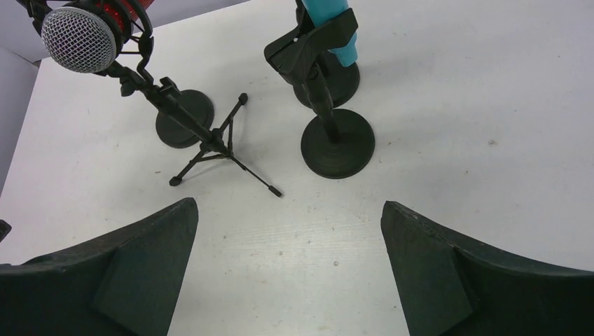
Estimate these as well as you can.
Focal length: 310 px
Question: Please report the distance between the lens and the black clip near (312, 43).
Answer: 25.9 centimetres.

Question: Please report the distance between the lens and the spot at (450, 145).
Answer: 41.4 centimetres.

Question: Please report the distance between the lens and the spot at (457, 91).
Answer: 43.7 centimetres.

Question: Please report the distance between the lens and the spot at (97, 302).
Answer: 7.4 centimetres.

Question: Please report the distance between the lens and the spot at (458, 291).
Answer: 8.0 centimetres.

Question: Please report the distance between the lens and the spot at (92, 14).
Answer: 24.1 centimetres.

